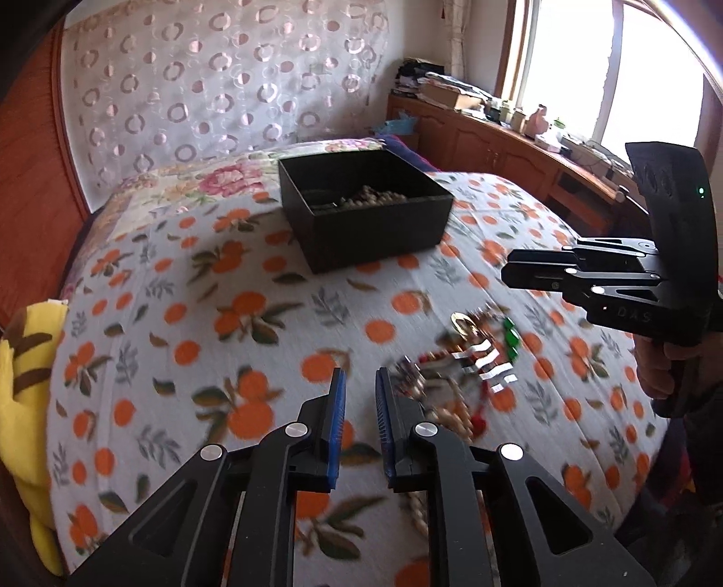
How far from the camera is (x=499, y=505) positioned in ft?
0.168

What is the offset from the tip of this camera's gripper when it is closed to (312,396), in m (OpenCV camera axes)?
(-0.028, 0.018, 0.026)

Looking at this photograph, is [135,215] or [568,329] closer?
[568,329]

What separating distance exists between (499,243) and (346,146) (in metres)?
1.206

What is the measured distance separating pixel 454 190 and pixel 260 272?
295 mm

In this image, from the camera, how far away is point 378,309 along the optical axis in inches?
8.02

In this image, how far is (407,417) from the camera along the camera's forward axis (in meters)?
0.087

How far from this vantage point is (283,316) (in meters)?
0.193

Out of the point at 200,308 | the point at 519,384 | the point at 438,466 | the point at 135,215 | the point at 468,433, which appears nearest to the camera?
the point at 438,466

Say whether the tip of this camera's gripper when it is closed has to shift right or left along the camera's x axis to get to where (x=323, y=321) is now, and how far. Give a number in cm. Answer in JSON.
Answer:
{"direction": "left", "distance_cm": 2.6}

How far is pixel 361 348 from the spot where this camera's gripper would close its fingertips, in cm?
5.1

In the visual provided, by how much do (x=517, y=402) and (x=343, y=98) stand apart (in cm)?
222.3

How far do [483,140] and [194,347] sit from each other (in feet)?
5.509

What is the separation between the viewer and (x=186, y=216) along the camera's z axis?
27.1 centimetres

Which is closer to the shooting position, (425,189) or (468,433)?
(468,433)

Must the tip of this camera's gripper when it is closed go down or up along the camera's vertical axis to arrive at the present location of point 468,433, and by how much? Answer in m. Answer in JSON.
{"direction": "down", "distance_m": 0.039}

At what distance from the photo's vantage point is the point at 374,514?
114 millimetres

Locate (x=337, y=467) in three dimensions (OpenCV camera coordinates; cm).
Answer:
(-0.7, 4.8, 7.4)

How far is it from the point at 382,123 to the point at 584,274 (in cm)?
234.0

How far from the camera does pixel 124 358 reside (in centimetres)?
15.2

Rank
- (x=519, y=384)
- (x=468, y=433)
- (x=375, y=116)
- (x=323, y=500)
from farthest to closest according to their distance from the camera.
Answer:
(x=375, y=116) > (x=519, y=384) > (x=468, y=433) > (x=323, y=500)

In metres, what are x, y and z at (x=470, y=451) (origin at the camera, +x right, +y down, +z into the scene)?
(0.033, 0.044, 0.072)

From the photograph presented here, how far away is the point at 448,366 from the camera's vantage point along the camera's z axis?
0.579 feet

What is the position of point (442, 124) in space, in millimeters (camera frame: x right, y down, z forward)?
(532, -1200, 1478)

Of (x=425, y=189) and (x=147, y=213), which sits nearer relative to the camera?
(x=425, y=189)

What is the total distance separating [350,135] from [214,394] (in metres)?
2.262

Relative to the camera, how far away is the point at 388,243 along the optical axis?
227mm
